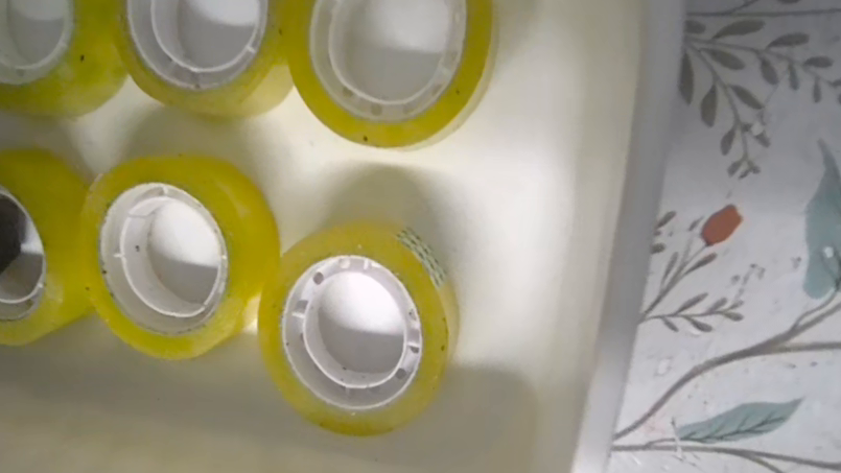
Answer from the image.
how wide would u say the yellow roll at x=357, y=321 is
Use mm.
Approximately 49 millimeters

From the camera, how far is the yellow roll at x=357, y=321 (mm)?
Approximately 189 millimeters

